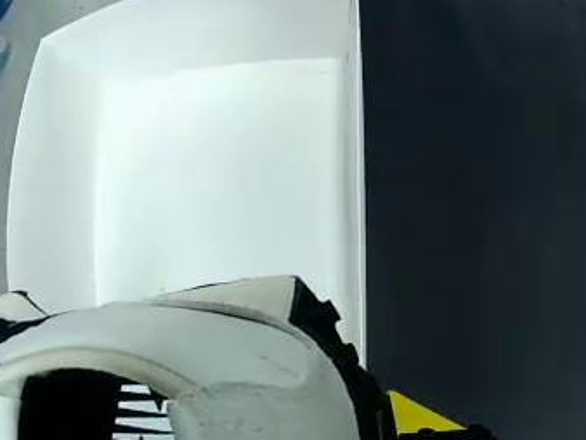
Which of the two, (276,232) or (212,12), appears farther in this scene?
(276,232)

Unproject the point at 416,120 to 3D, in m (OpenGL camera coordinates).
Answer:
(0.126, 0.107, -0.358)

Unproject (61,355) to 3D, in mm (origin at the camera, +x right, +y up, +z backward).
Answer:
(-60, -31, -74)

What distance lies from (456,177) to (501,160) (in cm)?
5.8

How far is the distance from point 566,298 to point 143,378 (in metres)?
0.420

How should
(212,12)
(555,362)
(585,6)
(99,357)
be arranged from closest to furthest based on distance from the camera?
(99,357), (212,12), (555,362), (585,6)

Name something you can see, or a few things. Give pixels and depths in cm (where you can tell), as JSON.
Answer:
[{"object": "white shoebox", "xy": [51, 175], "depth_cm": 32.4}, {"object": "shoe", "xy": [207, 404]}]

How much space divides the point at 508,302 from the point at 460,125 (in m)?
0.197

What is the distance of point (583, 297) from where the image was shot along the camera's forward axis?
31.4 cm

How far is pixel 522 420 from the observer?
31.1 centimetres

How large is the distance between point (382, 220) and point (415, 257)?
0.161 ft

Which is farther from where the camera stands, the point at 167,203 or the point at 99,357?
the point at 167,203

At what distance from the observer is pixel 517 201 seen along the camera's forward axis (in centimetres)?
33.6

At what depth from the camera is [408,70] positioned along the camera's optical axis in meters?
0.364

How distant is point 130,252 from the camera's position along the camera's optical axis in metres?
0.380

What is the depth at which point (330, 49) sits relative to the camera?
1.163 feet

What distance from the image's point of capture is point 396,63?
367 millimetres

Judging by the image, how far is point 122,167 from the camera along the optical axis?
0.392 meters
